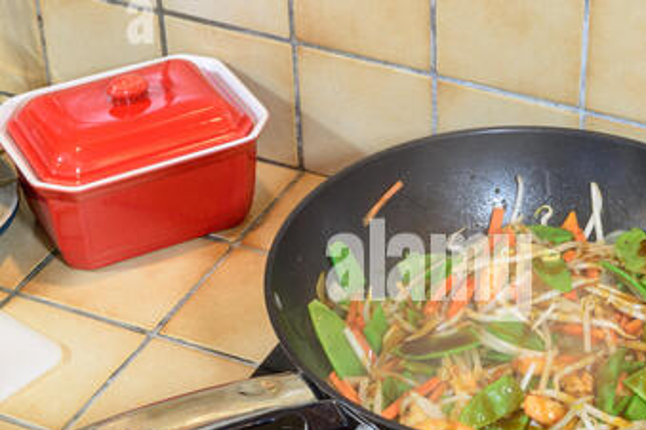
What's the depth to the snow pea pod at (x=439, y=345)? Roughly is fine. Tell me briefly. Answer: It's roughly 109 centimetres from the lens.
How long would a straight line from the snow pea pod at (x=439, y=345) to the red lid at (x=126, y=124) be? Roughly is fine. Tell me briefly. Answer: I get 25 centimetres.
